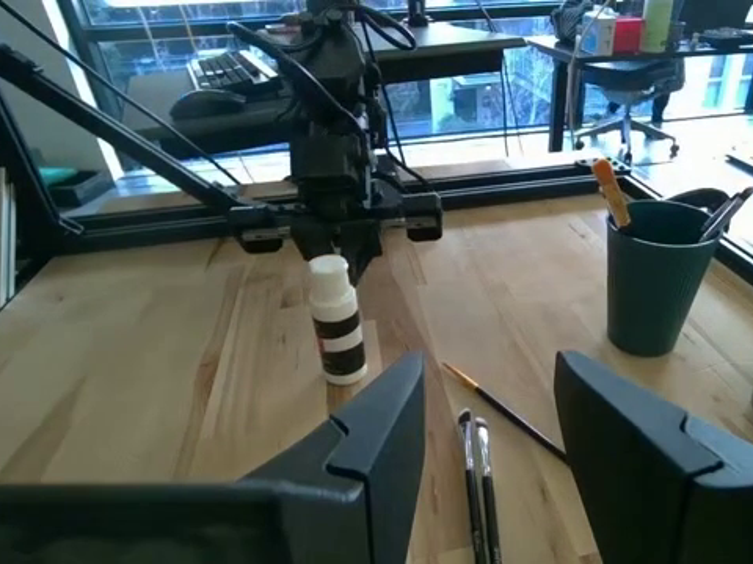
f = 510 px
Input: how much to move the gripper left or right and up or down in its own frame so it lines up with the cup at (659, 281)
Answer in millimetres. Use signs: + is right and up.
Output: [+137, -71]
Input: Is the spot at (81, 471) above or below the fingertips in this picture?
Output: below
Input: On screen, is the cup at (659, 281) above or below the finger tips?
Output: above
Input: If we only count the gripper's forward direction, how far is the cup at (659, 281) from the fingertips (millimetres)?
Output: 244
